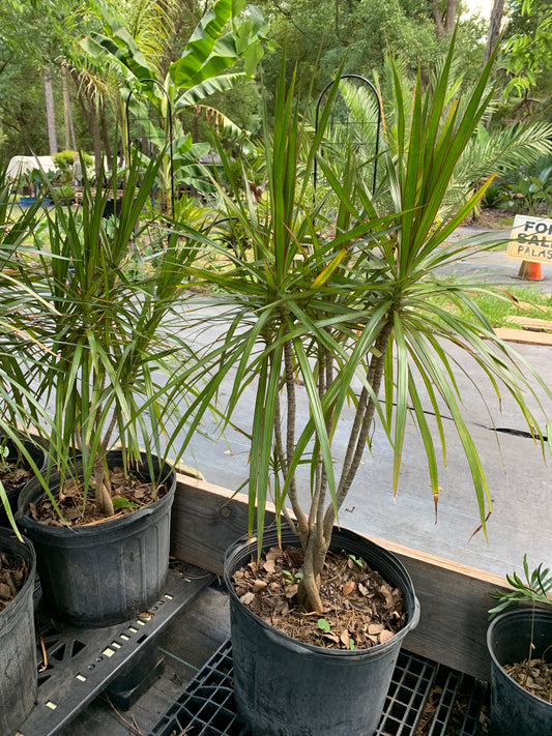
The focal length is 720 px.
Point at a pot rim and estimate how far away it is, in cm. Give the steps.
Position in the image: (313, 647)
Opposite edges: (224, 577), (410, 630)
Apparent size = sqrt((410 - 224)**2 + (630 - 577)**2) = 193 px
True size ~ 27.4 cm
Depth = focal length * true size / apparent size = 720 * 27.4 / 193 = 102.2 cm
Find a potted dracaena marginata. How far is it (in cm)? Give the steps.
Position in the image: (106, 408)
Opposite edges: (97, 623), (135, 159)
Apparent size = sqrt((135 - 97)**2 + (623 - 159)**2) = 466 px
True size ~ 80.1 cm
Depth = focal length * true size / apparent size = 720 * 80.1 / 466 = 123.8 cm
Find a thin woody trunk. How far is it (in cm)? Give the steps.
Position in the image: (347, 478)
Opposite edges: (301, 605), (388, 323)
Apparent size = sqrt((388 - 301)**2 + (605 - 323)**2) = 295 px
True size ~ 45.6 cm
Depth = focal length * true size / apparent size = 720 * 45.6 / 295 = 111.3 cm
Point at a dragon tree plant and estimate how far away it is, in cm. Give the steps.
Position in the image: (350, 311)
Opposite edges: (309, 609), (396, 75)
Apparent size = sqrt((396 - 309)**2 + (609 - 75)**2) = 541 px
True size ~ 73.4 cm
Depth = focal length * true size / apparent size = 720 * 73.4 / 541 = 97.7 cm
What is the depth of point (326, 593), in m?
1.154
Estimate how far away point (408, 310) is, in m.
0.988
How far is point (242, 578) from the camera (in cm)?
116.3
